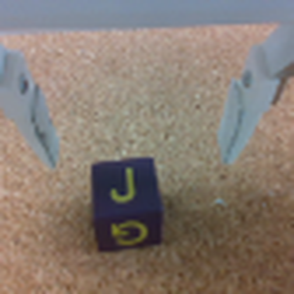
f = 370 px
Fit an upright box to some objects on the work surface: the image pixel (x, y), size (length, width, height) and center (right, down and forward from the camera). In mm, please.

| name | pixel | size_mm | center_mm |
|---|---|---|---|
| dark purple cube | [124, 194] | [36, 35, 35] | [-11, 32, 201] |

